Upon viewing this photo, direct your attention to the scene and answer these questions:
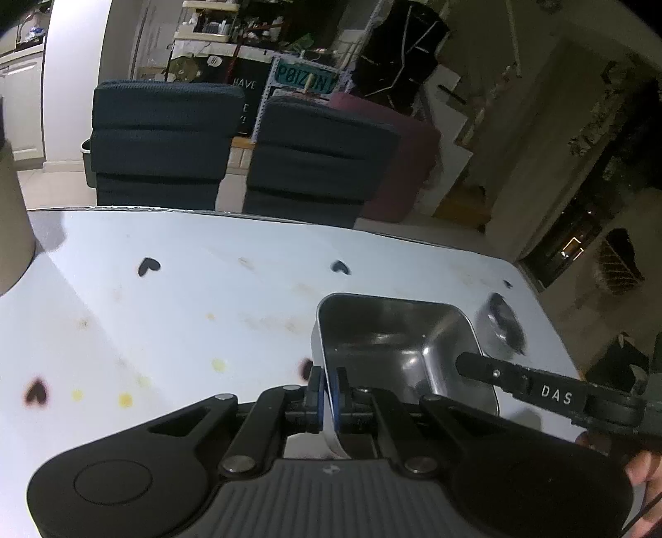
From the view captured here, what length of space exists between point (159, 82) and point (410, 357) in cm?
76.5

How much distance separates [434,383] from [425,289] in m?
0.284

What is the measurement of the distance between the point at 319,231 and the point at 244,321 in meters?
0.211

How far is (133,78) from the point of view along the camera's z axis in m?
1.330

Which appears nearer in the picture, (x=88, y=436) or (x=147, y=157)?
(x=88, y=436)

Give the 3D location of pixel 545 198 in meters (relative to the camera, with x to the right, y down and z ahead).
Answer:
(1.745, -0.849, 1.966)

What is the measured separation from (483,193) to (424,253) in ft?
8.497

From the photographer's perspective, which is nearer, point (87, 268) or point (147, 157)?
point (87, 268)

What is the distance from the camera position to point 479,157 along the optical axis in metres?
2.273

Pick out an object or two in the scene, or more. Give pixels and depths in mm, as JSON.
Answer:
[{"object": "metal tray", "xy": [396, 347], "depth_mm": 235}, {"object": "white table", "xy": [186, 297], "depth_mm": 319}]

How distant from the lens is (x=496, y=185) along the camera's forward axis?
2.434m

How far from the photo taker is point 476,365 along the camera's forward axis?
19.5 centimetres

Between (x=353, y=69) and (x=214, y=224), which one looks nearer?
(x=214, y=224)

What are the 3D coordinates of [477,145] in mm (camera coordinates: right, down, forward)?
(1208, -1288, 2103)

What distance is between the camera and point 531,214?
6.925 ft

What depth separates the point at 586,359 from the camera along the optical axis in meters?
1.654

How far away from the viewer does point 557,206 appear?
1894 mm

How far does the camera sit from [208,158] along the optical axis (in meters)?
0.668
